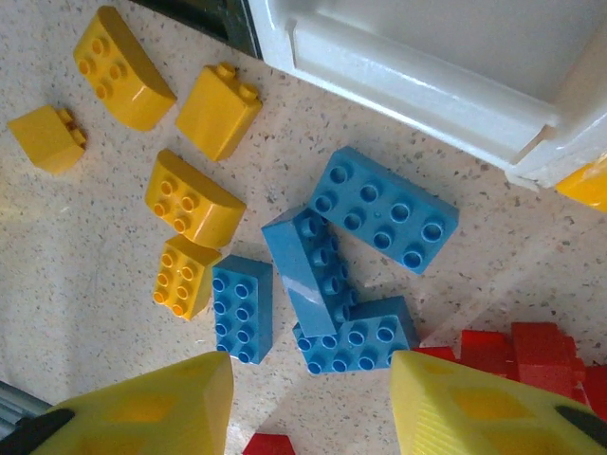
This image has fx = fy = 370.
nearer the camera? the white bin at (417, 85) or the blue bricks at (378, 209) The white bin.
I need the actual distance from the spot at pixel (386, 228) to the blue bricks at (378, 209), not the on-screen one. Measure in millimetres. About 10 mm.
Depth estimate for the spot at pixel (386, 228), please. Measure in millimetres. About 171 mm.
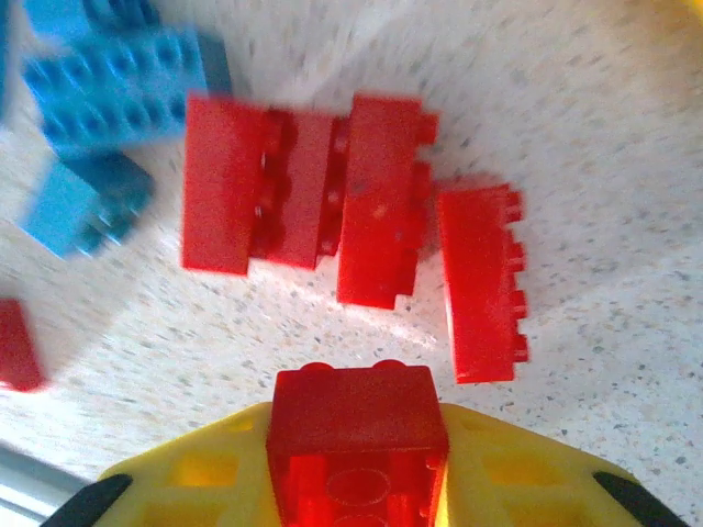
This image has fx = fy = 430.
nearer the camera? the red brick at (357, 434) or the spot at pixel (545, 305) The red brick at (357, 434).
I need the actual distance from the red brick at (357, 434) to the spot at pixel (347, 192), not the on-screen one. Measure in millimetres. About 73 mm.
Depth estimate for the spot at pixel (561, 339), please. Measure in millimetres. About 164 mm.
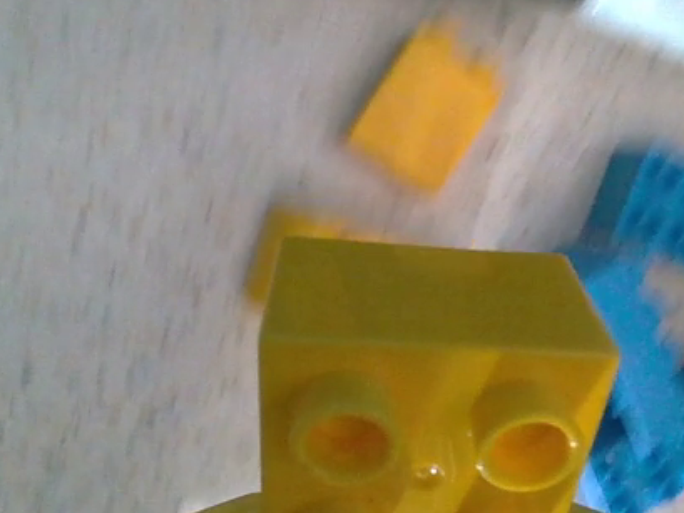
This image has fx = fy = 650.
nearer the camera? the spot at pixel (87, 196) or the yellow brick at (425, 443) The yellow brick at (425, 443).
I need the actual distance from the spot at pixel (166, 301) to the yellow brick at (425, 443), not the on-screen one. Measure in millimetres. About 145 mm.
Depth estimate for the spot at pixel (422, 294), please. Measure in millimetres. About 70 mm.
